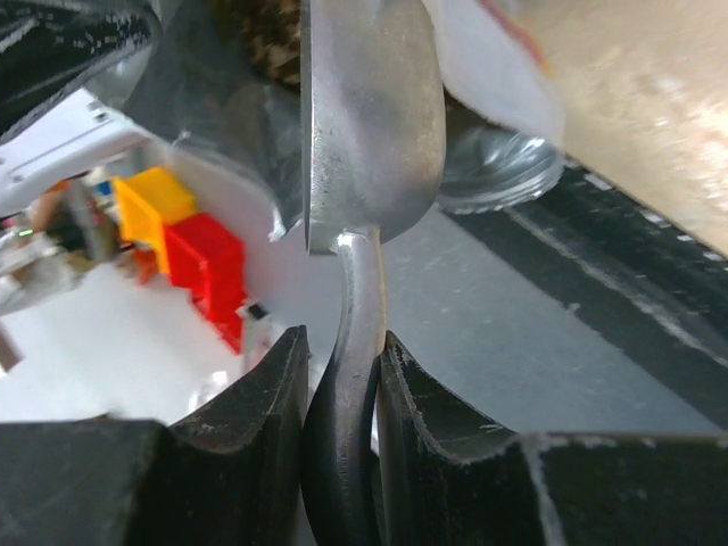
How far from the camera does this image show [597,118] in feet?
1.134

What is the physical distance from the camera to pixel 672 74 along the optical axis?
0.304 m

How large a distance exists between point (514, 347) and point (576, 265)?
4.73 inches

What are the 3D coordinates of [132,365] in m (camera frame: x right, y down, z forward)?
(-1.179, 0.472, 2.460)

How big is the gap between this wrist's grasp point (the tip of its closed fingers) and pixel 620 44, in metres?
0.293

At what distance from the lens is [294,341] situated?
0.127m

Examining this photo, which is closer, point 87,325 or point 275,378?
point 275,378

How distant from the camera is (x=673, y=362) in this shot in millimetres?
385

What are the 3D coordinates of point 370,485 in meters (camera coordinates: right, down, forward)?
(0.001, 0.048, 0.111)

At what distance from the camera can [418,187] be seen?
13.2 cm

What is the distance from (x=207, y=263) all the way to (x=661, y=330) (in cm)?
57.2

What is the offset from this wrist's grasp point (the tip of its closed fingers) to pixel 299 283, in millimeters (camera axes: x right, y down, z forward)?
(-87, -12, 567)

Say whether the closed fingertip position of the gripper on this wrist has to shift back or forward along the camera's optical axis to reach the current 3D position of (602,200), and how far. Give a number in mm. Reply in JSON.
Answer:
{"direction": "forward", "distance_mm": 220}

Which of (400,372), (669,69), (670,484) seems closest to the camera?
(670,484)

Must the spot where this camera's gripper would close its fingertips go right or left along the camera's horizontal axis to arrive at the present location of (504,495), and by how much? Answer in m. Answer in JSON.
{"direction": "right", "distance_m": 0.019}

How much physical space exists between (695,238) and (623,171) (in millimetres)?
65

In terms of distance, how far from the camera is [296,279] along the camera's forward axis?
2.342 ft

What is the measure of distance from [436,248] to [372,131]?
37.9 centimetres

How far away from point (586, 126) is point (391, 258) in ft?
0.820

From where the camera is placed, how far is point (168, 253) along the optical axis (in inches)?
31.28

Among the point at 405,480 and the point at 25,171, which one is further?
the point at 25,171

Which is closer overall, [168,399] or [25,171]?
[25,171]

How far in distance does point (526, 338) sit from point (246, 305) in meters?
0.516

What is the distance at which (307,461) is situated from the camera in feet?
0.363

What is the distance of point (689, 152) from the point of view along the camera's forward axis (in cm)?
31.8

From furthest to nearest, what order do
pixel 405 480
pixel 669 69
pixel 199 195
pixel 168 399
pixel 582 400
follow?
1. pixel 168 399
2. pixel 199 195
3. pixel 582 400
4. pixel 669 69
5. pixel 405 480

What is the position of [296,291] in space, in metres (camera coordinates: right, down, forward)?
(-0.101, 0.028, 0.731)
